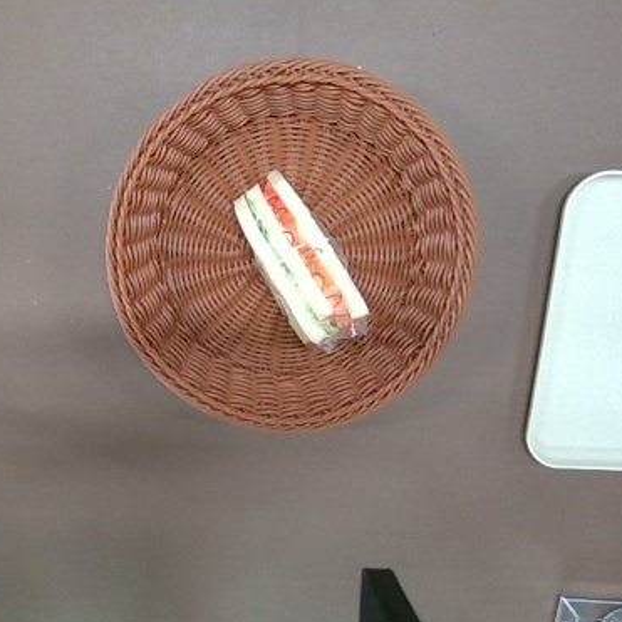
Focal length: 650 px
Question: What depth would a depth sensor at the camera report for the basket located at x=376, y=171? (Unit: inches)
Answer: 21.0 inches.

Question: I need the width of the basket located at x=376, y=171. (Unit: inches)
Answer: My estimate is 11.4 inches.

